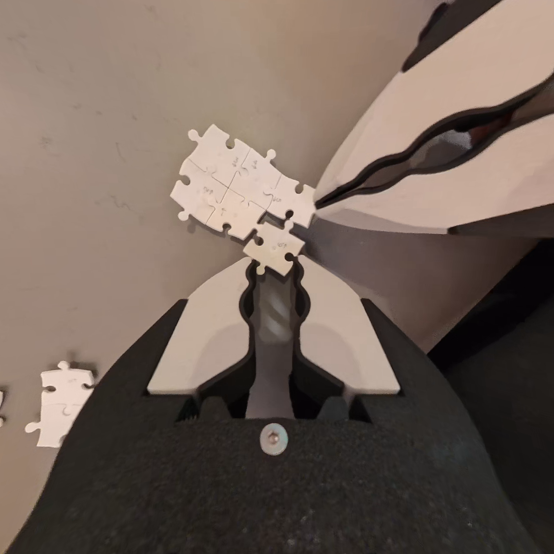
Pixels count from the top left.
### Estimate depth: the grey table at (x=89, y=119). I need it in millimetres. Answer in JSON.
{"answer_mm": 141}

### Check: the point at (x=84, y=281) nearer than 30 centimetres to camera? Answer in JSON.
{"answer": true}

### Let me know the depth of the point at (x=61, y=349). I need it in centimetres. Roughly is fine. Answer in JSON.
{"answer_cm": 15}

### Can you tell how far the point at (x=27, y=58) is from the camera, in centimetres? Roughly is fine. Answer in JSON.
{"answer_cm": 13}

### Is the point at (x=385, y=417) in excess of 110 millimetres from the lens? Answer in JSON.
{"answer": false}

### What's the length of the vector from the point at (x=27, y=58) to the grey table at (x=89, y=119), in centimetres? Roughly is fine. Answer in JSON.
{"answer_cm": 4}

